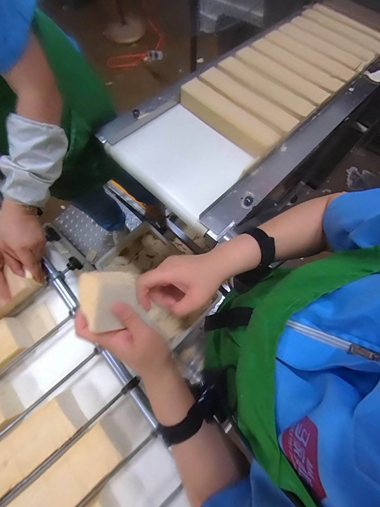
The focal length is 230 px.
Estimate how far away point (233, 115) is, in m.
0.724
